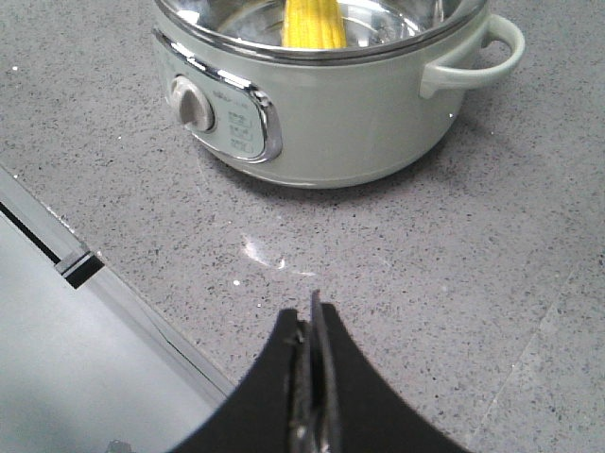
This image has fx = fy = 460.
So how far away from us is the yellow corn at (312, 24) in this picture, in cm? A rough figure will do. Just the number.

35

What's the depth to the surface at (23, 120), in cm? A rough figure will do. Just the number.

43

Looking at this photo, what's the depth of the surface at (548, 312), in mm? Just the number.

316

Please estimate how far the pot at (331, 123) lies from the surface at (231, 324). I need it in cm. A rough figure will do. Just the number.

15

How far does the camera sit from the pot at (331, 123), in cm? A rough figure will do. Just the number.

29

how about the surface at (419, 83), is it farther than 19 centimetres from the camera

Yes.

